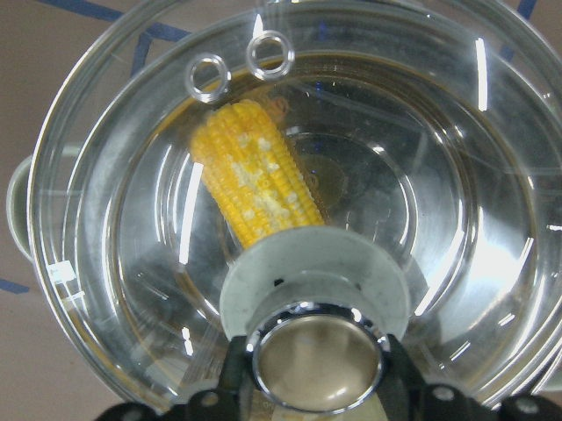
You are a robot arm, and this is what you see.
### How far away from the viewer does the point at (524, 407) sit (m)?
0.100

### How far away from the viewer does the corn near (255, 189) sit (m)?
0.211

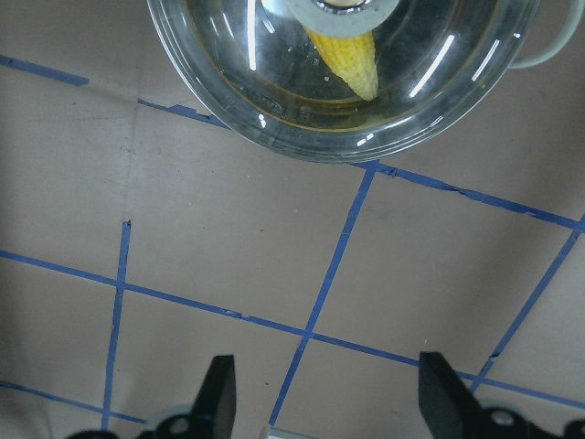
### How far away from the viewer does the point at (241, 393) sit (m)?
0.594

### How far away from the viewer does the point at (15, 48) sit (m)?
0.413

